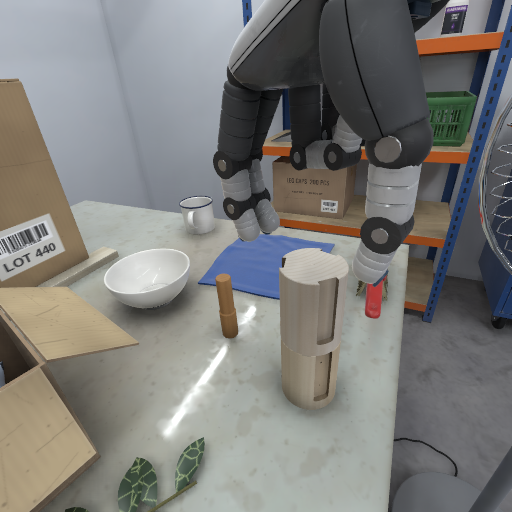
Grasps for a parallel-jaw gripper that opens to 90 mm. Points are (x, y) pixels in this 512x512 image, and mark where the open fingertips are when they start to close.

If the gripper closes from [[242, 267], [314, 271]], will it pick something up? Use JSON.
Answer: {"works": false, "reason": "finger_hits_object"}

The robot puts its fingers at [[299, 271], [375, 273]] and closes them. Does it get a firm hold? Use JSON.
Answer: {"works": false, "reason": "finger_hits_object"}

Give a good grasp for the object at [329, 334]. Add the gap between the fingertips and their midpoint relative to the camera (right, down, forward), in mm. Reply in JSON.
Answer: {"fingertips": [[271, 286], [357, 291]], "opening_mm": 90, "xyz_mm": [61, 35, 326]}

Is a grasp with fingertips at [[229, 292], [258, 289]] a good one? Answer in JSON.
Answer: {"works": false, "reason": "finger_hits_object"}

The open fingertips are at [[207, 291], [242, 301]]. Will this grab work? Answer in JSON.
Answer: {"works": true}

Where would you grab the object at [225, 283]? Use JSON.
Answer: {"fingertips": [[210, 297], [240, 293]]}

